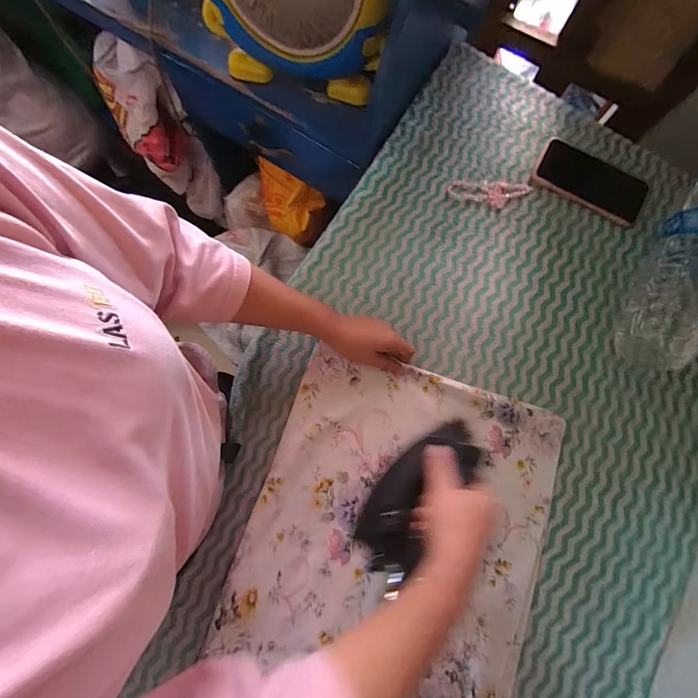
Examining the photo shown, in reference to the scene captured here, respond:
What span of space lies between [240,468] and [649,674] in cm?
53.2

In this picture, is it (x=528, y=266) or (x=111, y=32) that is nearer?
(x=528, y=266)

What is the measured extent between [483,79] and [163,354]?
63.0cm

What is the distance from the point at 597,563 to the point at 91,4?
1.088 meters

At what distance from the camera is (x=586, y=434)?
443 millimetres

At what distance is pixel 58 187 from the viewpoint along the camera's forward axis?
0.725 ft

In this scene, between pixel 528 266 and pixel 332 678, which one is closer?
pixel 332 678

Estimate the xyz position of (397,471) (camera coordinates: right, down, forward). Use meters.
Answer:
(0.062, 0.158, 0.440)

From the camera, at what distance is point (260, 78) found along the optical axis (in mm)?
522

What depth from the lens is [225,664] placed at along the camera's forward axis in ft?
0.908

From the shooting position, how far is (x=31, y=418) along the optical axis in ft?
0.506

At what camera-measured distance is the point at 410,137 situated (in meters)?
0.516

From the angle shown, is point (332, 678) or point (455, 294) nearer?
point (332, 678)

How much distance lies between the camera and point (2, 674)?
12.6 centimetres

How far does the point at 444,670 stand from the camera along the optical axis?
390mm

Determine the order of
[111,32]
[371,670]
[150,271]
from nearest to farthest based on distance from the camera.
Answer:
[371,670] < [150,271] < [111,32]

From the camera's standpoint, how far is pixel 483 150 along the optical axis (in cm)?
51.7

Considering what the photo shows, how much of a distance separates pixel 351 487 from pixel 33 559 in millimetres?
334

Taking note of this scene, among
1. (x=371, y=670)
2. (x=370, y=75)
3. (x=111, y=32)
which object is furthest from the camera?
(x=111, y=32)

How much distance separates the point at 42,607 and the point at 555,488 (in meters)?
0.488

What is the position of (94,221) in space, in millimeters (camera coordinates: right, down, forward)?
(-184, -92, 245)

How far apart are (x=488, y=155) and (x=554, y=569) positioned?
57.4cm

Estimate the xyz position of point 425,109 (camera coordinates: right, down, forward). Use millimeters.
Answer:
(118, -368, 521)
